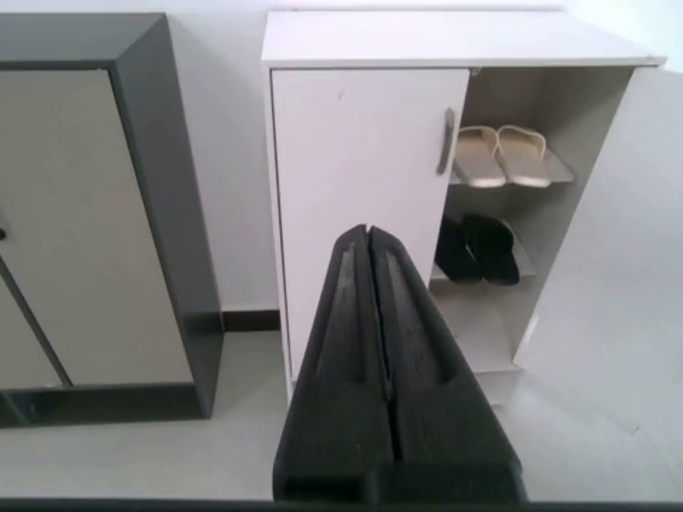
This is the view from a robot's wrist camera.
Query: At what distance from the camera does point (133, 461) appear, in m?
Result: ~0.926 m.
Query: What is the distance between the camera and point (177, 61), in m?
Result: ~0.786 m.
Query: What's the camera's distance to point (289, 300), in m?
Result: ~0.769 m.
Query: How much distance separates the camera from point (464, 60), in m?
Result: ~0.551 m.
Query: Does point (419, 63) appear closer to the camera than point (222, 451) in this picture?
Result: Yes.
